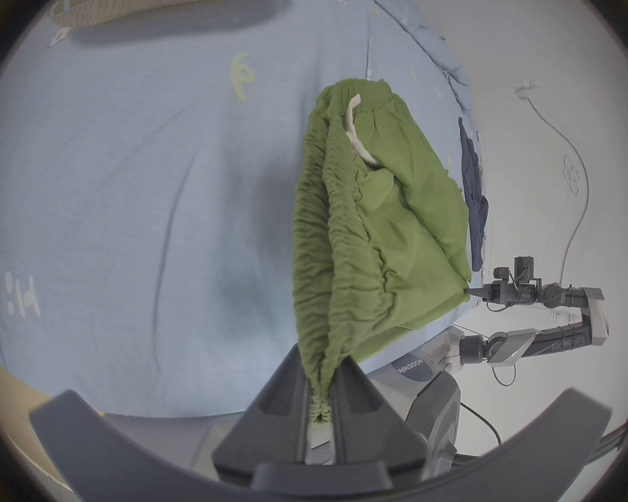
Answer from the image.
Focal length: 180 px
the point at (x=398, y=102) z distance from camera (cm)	17.8
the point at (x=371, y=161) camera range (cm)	14.8
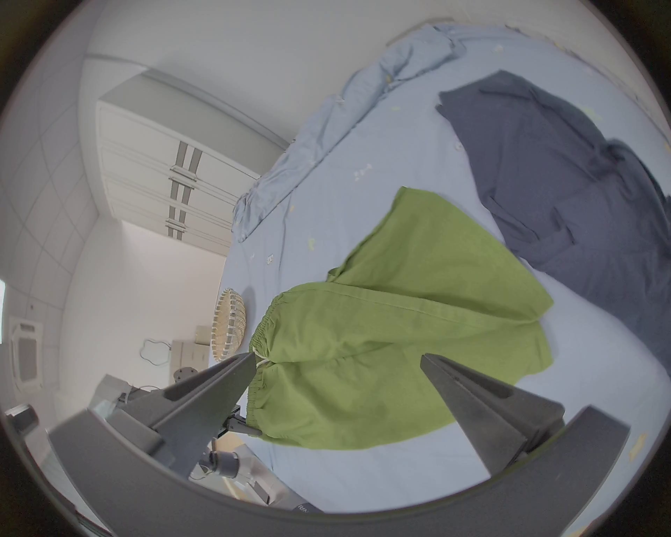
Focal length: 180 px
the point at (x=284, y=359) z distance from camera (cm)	31.1
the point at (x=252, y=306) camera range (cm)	58.3
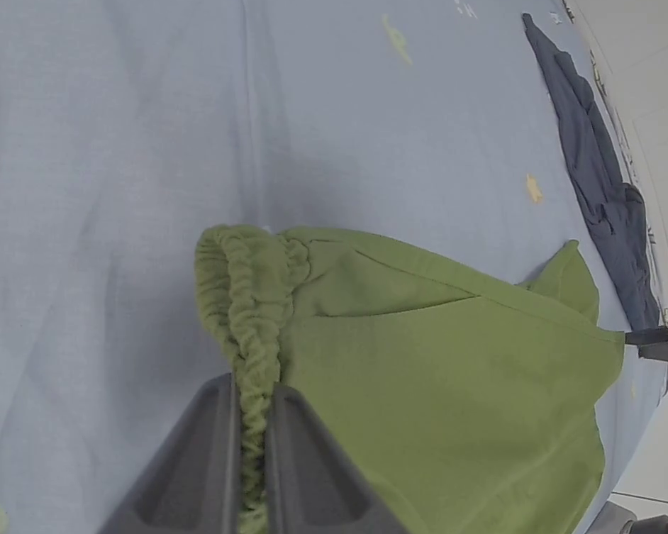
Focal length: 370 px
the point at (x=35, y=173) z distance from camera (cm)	11.9
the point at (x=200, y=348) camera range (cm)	15.8
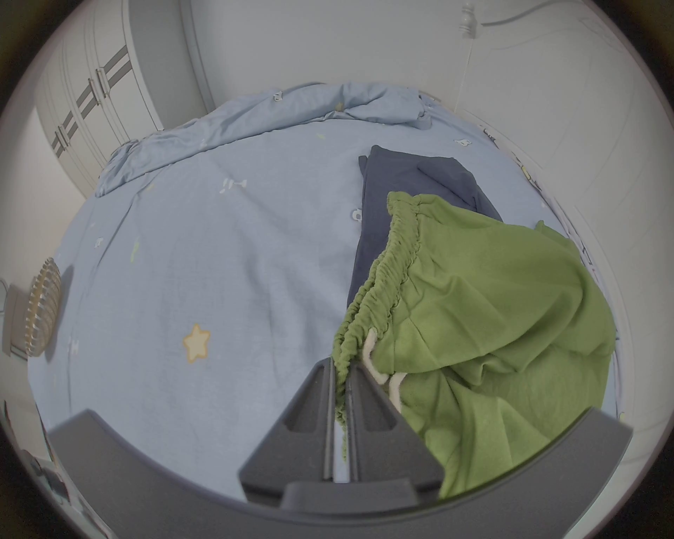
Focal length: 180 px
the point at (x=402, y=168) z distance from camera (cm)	25.7
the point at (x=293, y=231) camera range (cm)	20.0
